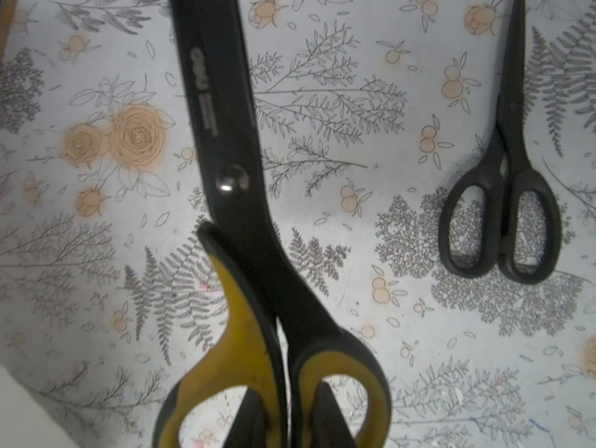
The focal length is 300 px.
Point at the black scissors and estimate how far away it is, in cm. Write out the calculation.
Location: (504, 191)
Endpoints: (496, 263), (524, 0)
Apparent size = √((524 − 496)² + (263 − 0)²) = 264 px
Physical size ≈ 15.2 cm
Distance from the camera = focal length × physical size ÷ apparent size = 300 × 15.2 ÷ 264 = 17.3 cm
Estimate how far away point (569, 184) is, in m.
0.186
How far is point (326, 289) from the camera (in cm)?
19.8
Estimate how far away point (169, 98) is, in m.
0.207
